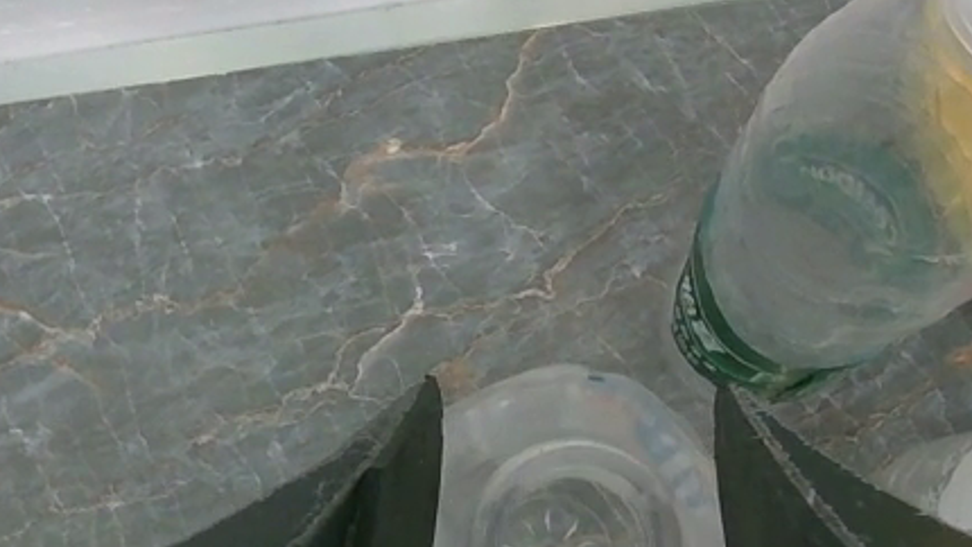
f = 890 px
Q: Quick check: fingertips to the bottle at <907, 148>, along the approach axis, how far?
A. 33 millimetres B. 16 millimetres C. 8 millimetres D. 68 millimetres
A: A
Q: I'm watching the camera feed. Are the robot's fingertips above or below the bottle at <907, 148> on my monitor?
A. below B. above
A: A
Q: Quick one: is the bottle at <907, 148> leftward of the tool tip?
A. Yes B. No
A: B
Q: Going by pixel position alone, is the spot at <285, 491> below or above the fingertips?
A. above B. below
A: B
